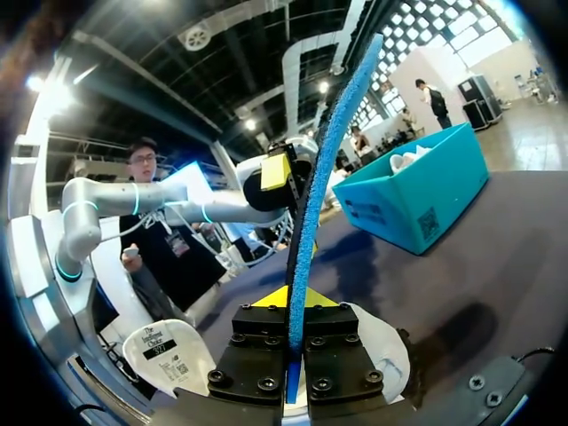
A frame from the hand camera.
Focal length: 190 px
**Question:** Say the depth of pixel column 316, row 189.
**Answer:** Around 2.6 inches

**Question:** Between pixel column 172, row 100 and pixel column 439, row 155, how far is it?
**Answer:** Around 229.0 inches

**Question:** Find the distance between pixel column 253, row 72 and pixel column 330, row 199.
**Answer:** Around 191.6 inches

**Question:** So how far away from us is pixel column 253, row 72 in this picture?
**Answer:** Around 164.0 inches

